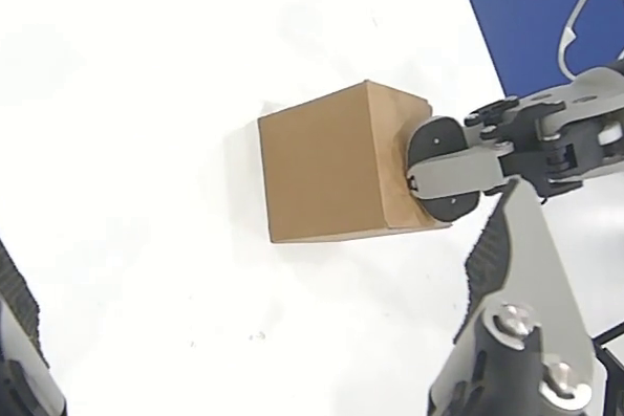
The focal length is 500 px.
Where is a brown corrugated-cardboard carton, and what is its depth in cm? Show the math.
Position in the image: (334, 155)
Endpoints: (340, 91), (358, 237)
Span in pixels = √((358 - 340)² + (237 - 91)²) = 147 px
Physical span ≈ 8.2 cm
Depth = focal length × physical span / span in pixels = 500 × 8.2 / 147 = 27.9 cm
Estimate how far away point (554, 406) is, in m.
0.077
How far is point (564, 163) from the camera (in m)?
0.239
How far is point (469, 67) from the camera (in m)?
0.638
